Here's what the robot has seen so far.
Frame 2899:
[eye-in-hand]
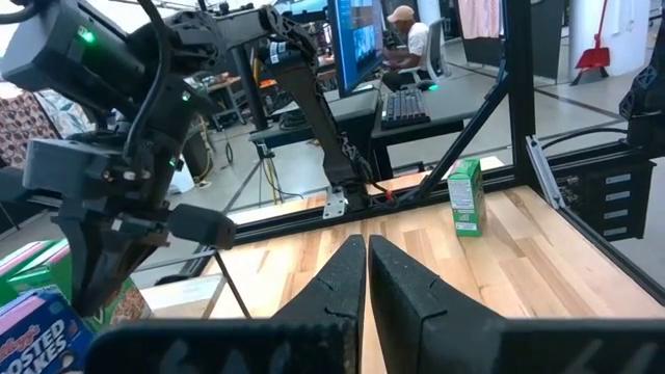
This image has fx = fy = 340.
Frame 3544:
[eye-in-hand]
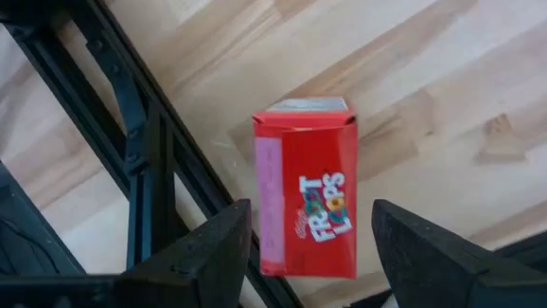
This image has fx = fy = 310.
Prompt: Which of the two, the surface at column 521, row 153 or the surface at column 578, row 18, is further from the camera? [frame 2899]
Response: The surface at column 578, row 18.

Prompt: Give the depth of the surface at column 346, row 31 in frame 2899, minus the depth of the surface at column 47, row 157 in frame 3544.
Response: 0.67 meters.

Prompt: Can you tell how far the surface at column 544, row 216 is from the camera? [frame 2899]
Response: Around 0.60 meters.

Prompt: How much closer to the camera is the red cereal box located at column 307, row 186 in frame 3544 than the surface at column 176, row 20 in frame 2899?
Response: 0.18 meters.

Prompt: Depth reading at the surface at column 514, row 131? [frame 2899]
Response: Around 0.67 meters.

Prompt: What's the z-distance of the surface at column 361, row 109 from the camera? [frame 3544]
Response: Around 0.23 meters.

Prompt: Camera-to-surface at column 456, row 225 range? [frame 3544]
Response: Around 0.24 meters.

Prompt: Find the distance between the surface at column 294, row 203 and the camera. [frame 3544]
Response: Around 0.12 meters.

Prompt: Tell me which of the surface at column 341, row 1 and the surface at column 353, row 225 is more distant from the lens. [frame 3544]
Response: The surface at column 341, row 1.

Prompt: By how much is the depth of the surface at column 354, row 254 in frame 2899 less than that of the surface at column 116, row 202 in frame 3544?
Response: 0.21 meters.

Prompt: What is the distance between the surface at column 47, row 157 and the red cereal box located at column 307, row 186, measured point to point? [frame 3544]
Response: Around 0.29 meters.

